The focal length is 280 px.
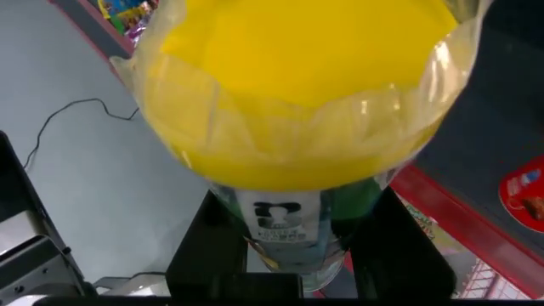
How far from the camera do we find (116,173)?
1369mm

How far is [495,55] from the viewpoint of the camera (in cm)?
40.8

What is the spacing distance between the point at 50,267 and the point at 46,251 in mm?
24

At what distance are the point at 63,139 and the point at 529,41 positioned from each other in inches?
71.76

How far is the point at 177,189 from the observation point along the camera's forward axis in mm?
1287

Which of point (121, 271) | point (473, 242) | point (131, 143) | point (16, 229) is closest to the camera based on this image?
point (473, 242)

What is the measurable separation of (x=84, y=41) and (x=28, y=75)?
1.207ft

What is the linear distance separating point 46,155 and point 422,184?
1.740 meters

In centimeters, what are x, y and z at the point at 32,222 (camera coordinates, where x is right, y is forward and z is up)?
(-35.4, 41.6, -10.2)

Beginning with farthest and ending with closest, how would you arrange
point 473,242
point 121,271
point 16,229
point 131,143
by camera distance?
point 131,143 → point 121,271 → point 16,229 → point 473,242

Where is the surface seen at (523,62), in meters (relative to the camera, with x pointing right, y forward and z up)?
(0.361, 0.402, 0.131)

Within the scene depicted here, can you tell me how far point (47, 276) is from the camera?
0.393 m

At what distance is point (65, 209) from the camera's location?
51.10 inches

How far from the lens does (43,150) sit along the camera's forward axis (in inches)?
57.05

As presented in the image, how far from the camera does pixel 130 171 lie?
1367 millimetres

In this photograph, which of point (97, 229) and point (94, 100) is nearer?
point (97, 229)

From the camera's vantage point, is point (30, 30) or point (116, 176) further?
point (30, 30)

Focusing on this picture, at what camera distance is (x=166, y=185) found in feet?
4.288

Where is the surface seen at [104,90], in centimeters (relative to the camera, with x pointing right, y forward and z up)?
(-94.8, 159.5, 36.0)

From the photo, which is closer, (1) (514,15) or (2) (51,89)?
(1) (514,15)

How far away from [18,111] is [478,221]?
204.8cm

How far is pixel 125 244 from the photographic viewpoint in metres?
1.207

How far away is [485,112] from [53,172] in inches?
67.35
